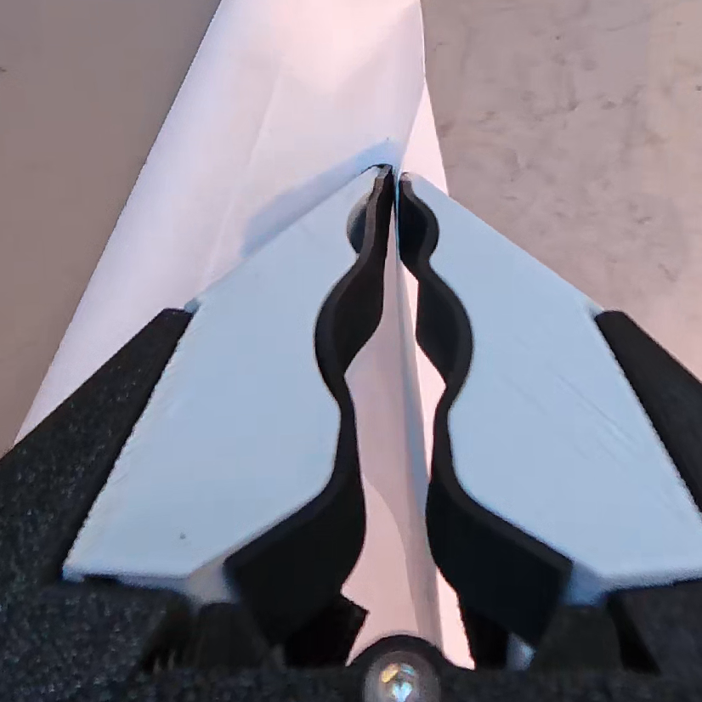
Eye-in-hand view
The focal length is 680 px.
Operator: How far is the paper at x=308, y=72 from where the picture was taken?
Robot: 145 mm
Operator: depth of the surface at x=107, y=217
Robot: 160 mm
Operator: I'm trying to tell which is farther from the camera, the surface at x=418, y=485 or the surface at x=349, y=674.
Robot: the surface at x=418, y=485
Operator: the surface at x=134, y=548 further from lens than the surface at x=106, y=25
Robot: no
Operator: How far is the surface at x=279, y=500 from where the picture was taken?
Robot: 74 mm
